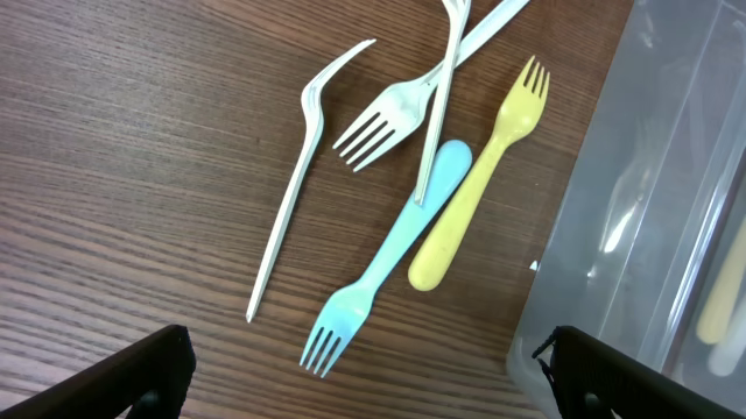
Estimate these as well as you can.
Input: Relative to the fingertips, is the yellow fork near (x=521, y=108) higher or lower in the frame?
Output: Higher.
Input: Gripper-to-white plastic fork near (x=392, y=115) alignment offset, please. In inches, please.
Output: 0 in right and 1 in up.
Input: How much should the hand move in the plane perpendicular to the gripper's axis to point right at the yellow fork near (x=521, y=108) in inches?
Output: 3 in right and 1 in up.
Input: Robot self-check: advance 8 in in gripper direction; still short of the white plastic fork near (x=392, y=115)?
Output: Nope.
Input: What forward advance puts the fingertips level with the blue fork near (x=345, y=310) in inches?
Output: 4 in.
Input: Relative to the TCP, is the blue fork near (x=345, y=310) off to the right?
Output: Nope.
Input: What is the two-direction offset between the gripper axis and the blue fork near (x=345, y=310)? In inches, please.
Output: 1 in left and 3 in down.
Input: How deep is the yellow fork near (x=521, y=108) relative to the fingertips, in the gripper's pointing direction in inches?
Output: 6 in.
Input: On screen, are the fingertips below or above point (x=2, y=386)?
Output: Above.
